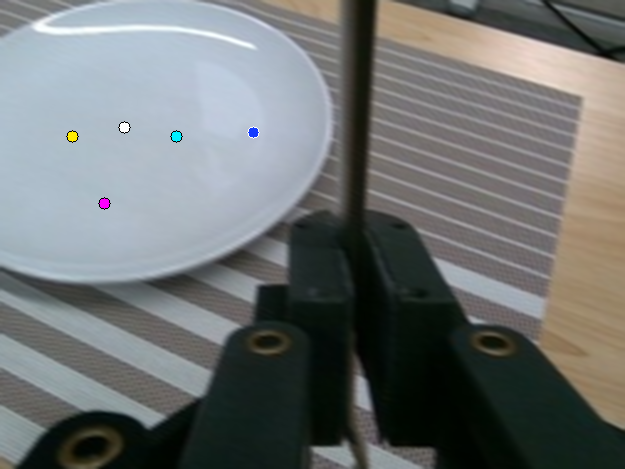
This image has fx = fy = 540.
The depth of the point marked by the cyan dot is 11 inches.
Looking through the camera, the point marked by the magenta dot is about 10 inches away.
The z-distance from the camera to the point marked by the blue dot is 11 inches.
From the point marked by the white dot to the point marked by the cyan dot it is 1 inch.
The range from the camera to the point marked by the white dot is 11 inches.
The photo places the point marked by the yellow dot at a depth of 11 inches.
